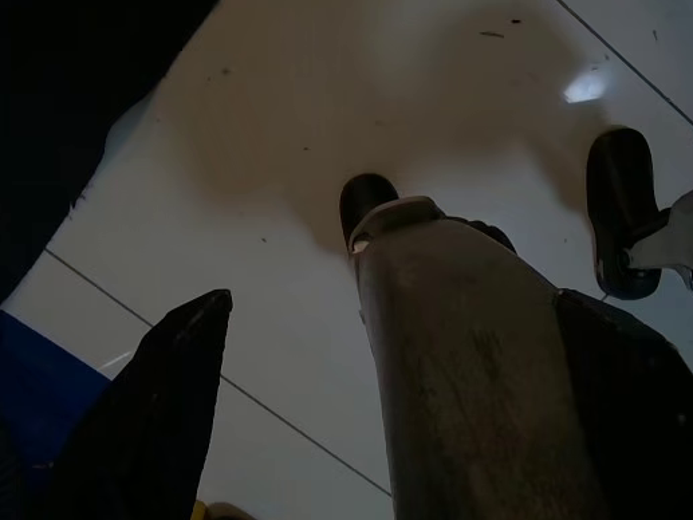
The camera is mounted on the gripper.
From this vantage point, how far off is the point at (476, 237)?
19.5 centimetres

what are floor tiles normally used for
Covering and protecting a floor

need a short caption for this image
A dimly lit look down at a pale tiled floor with dark objects around it.

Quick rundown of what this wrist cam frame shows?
A dim view down onto pale, speckled floor tiles, with a long greyish-brown object in the middle, dark shapes around the edges and a black caster-like part on the right.

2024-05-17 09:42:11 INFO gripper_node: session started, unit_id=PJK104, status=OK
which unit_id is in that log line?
PJK104

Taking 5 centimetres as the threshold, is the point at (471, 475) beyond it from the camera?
Yes

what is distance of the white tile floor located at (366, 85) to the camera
53.1 centimetres

